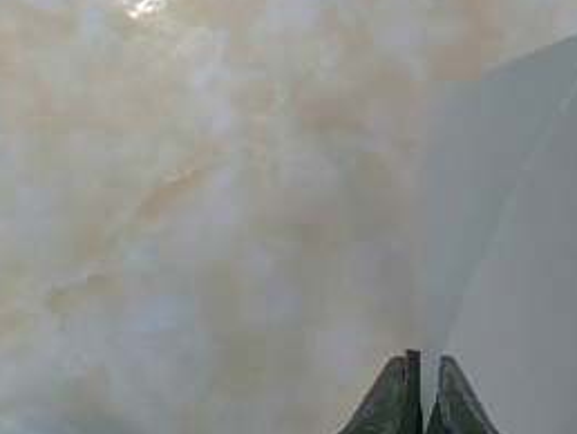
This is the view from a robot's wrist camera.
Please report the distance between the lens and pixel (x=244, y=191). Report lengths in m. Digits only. 0.256
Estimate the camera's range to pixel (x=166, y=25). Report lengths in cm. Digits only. 24.1
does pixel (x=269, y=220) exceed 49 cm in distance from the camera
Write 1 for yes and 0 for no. 0
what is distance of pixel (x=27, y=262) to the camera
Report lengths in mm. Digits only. 246
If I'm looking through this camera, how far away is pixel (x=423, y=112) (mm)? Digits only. 263
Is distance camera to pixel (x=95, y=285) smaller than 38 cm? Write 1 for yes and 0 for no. 1
